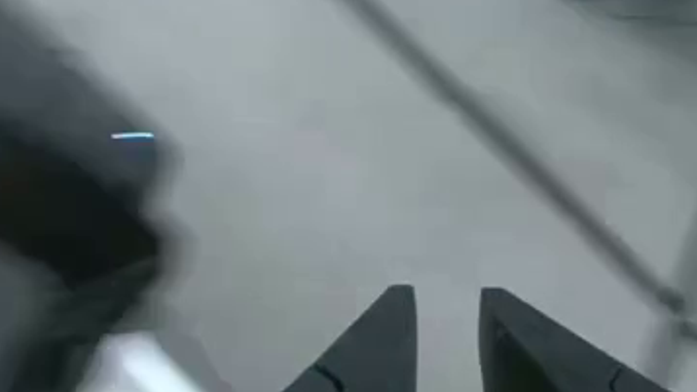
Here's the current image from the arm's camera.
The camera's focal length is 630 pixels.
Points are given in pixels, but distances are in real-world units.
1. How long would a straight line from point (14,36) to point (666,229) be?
1.77 m
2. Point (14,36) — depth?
0.75 m
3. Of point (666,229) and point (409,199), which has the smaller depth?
point (409,199)
